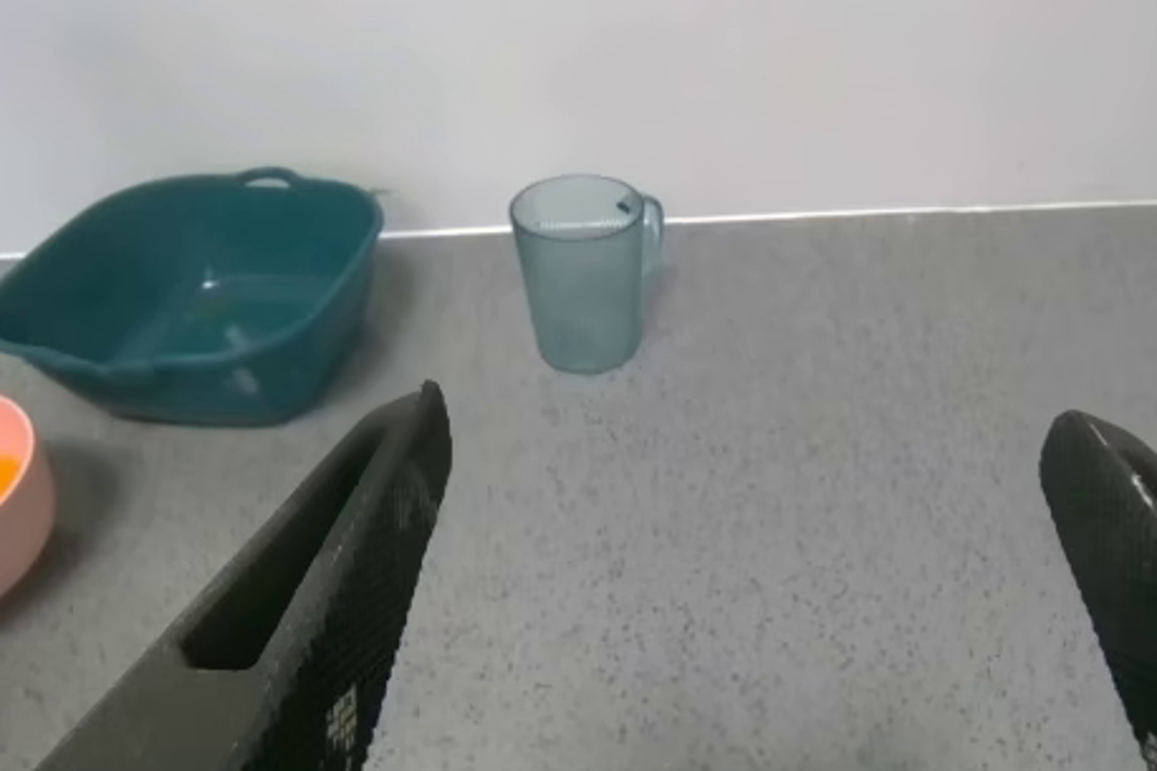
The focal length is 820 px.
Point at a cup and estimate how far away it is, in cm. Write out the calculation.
Position in the image: (579, 271)
Edges: (578, 174), (617, 368)
Span in pixels = √((617 − 578)² + (368 − 174)²) = 198 px
Physical span ≈ 13.0 cm
Distance from the camera = focal length × physical span ÷ span in pixels = 820 × 13.0 ÷ 198 = 53.8 cm
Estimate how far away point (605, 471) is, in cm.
49.8
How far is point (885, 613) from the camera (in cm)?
42.7
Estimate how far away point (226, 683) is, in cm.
7.4
